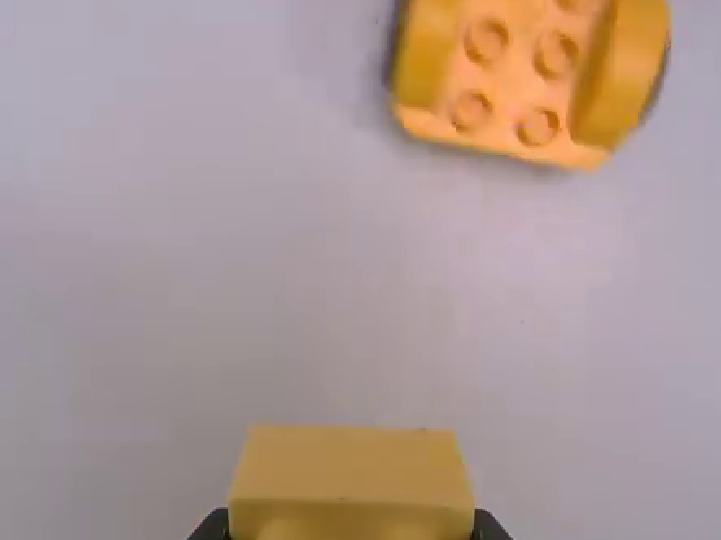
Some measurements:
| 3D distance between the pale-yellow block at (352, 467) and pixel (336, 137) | 0.099 m |
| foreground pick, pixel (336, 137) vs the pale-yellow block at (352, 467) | the pale-yellow block at (352, 467) |
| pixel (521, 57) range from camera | 0.143 m |
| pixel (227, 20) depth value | 0.163 m |
